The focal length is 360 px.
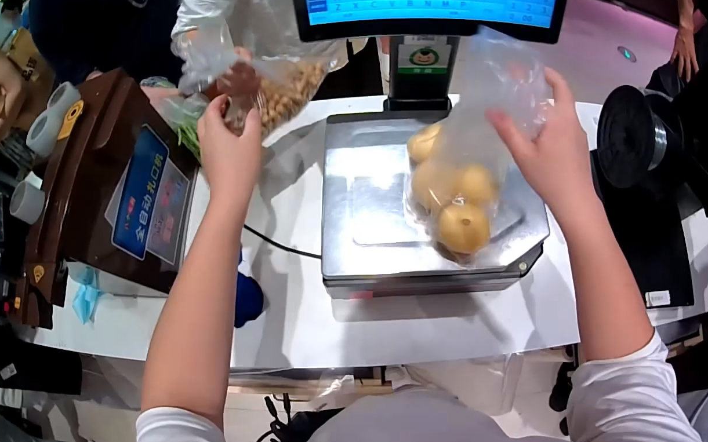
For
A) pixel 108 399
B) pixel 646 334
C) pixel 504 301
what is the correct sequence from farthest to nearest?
pixel 108 399 → pixel 504 301 → pixel 646 334

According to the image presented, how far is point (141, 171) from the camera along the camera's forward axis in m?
0.566

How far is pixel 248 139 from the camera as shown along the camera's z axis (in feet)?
1.295

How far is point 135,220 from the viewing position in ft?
1.811

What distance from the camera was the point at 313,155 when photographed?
77.1 cm

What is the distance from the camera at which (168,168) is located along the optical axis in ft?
2.171

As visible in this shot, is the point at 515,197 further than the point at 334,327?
No

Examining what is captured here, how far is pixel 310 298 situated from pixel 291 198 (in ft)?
0.716

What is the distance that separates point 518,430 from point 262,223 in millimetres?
1295

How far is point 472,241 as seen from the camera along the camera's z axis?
45.5 cm

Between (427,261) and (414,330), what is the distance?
182 mm

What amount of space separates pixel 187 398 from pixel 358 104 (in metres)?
0.705

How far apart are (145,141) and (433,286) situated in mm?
569

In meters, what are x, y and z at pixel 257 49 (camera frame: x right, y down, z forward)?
(-0.253, -0.442, 0.818)

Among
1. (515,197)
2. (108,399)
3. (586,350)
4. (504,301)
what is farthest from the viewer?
(108,399)

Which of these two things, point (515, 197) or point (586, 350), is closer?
point (586, 350)

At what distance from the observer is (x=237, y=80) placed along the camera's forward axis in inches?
19.99

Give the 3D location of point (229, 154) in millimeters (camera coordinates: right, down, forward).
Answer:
(-140, -75, 379)

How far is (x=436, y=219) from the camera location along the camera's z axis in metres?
0.471

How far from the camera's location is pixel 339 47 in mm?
853

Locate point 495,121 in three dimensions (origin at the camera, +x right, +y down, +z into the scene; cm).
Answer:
(13.4, -9.9, 31.8)

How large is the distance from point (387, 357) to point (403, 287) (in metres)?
0.162

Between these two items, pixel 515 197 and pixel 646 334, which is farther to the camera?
pixel 515 197
